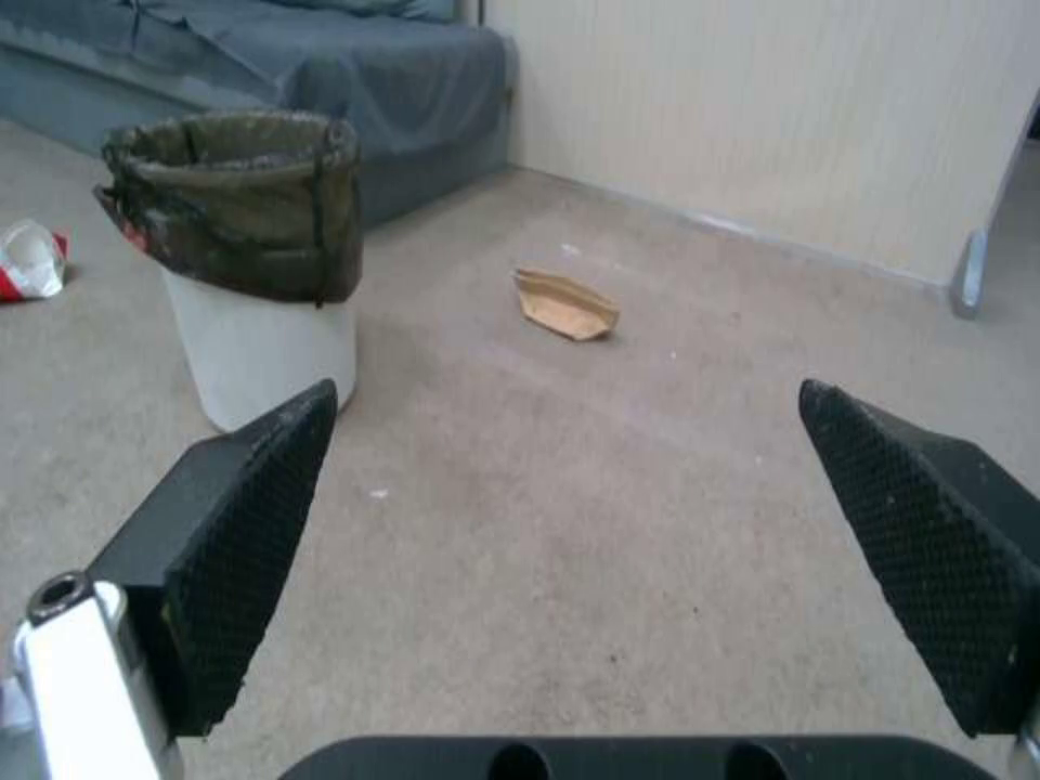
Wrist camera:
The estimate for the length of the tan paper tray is 7.6in.
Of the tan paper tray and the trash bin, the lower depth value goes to the trash bin.
